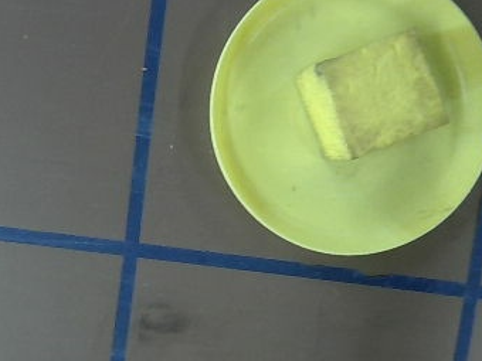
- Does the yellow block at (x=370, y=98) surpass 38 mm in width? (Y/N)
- Y.
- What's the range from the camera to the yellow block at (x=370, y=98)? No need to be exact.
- Approx. 434 mm.
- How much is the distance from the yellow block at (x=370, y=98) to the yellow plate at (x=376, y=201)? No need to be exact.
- Approx. 69 mm.
